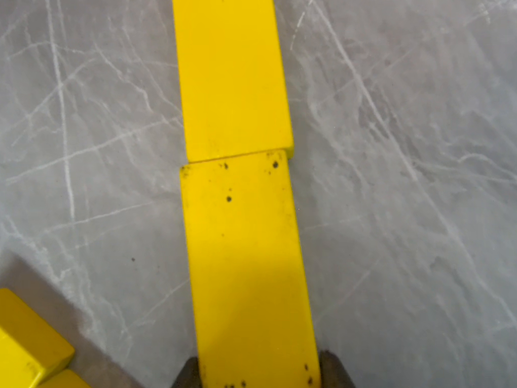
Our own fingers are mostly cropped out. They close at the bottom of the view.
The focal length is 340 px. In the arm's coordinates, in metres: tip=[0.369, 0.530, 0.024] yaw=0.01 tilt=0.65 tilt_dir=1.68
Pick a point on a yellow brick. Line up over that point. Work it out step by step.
Yellow brick: pixel (246, 272)
Spot straight below the gripper: (265, 375)
Gap right in the image ≈ -0.005 m
Gap up in the image ≈ 0.026 m
Image right, in the arm's axes = (cos(yaw), sin(yaw)) = (cos(0.01), sin(0.01)) = (1.000, 0.010)
Image up, in the arm's axes = (-sin(yaw), cos(yaw)) = (-0.010, 1.000)
Move = gap right × image right + gap up × image up = -0.005 × (1.000, 0.010) + 0.026 × (-0.010, 1.000) = (-0.005, 0.026) m
New position = tip + move = (0.369, 0.530) + (-0.005, 0.026) = (0.364, 0.556) m
Distance to move = √((-0.005)² + 0.026²) = 0.026 m
Lined up already (within 0.02 m)? 0.026 ≥ 0.02, so no
